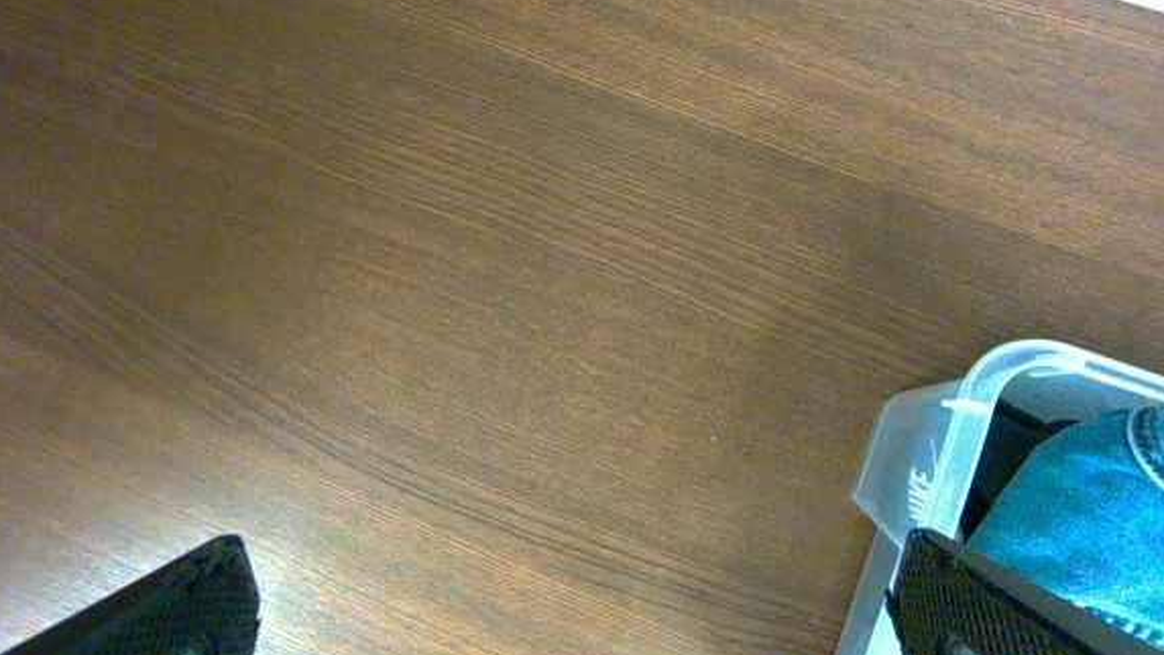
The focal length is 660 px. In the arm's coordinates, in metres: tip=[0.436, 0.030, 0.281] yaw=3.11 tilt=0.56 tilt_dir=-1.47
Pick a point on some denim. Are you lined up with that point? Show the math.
Denim: at (1106, 525)
Spot straight below the gripper: (620, 440)
Offset right in the image ≈ 0.182 m
Offset up in the image ≈ -0.021 m
Image right, in the arm's axes = (cos(yaw), sin(yaw)) = (cos(3.11), sin(3.11)) = (-1.000, 0.032)
Image up, in the arm's axes = (-sin(yaw), cos(yaw)) = (-0.032, -1.000)
Move = offset right · image right + offset up · image up = 0.182 · (-1.000, 0.032) + (-0.021) · (-0.032, -1.000) = (-0.181, 0.027) m
Goal = tip + move = (0.436, 0.030) + (-0.181, 0.027) = (0.255, 0.057) m
Length of the move = √((-0.181)² + 0.027²) = 0.183 m
Lined up (within 0.02 m)? 0.183 ≥ 0.02, so no
